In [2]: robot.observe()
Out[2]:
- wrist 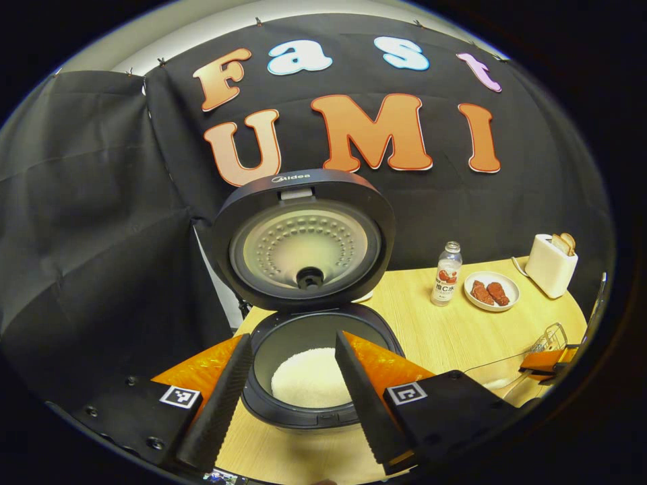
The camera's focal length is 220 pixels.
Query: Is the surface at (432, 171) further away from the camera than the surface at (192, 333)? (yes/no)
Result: No
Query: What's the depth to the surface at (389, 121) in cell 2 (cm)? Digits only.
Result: 58.1
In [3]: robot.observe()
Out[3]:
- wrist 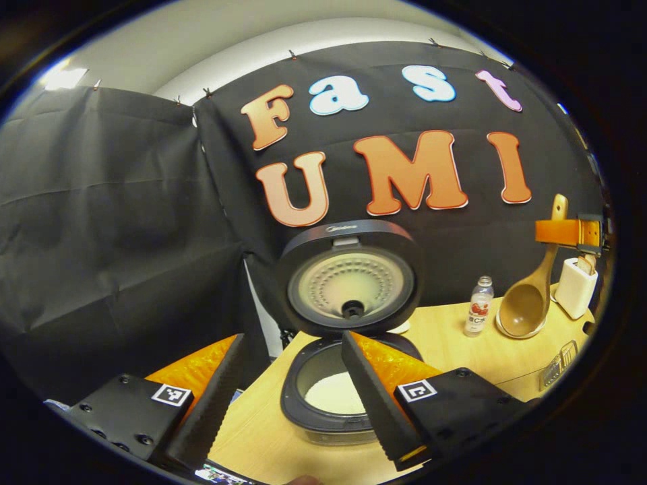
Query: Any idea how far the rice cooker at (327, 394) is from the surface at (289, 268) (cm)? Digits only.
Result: 31.3
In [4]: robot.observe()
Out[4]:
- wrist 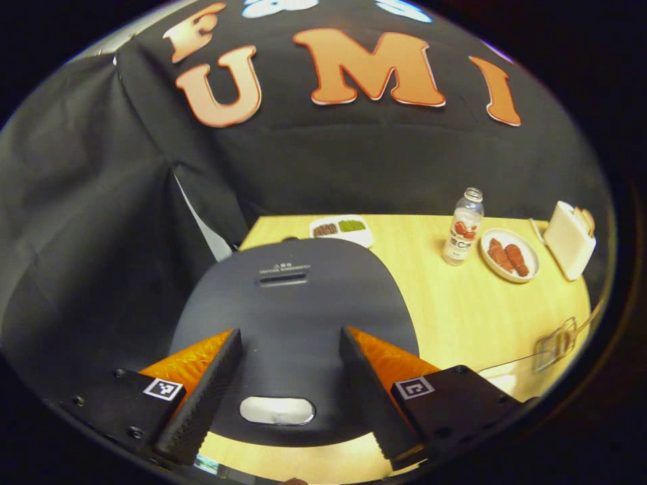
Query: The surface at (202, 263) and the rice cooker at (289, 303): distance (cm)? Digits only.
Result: 96.2
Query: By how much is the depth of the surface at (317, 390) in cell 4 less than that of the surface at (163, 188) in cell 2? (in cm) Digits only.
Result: 59.7
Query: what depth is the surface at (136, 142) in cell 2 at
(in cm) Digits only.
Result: 55.0
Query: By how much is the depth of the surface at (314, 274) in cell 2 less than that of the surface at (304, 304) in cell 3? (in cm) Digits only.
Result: 5.1
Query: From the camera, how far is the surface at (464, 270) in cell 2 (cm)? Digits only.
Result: 69.3
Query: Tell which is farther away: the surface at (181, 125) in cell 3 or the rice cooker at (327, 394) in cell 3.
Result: surface at (181, 125) in cell 3
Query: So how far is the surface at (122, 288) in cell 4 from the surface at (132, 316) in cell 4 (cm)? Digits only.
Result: 12.2
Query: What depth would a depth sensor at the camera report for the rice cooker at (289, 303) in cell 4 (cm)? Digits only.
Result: 18.9
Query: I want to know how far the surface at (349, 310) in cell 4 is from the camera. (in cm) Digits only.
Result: 17.9
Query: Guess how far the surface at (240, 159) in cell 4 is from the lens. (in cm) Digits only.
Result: 65.4
